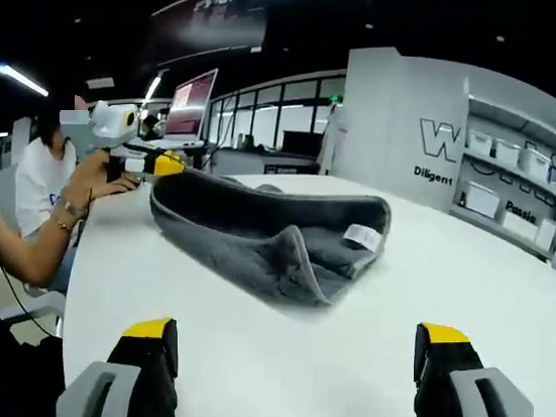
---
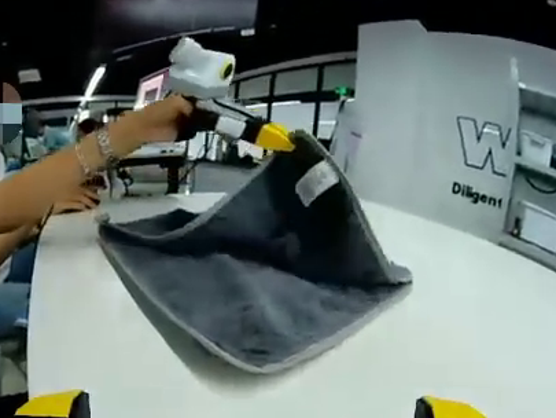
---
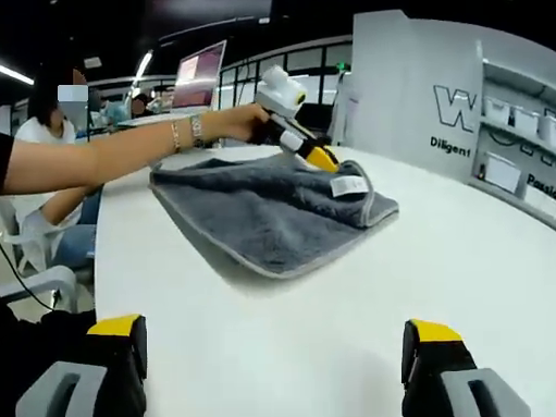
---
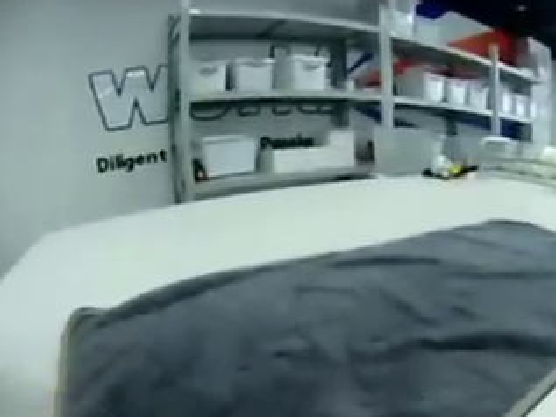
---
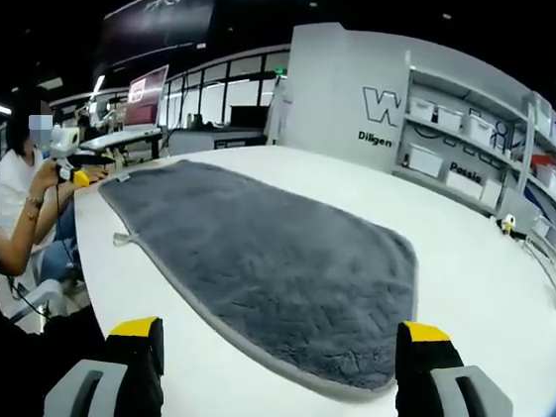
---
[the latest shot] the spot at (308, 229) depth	0.33 m.
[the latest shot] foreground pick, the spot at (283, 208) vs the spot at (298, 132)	The spot at (283, 208).
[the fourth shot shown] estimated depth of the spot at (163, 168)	2.72 m.
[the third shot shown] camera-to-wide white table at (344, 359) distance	0.11 m.
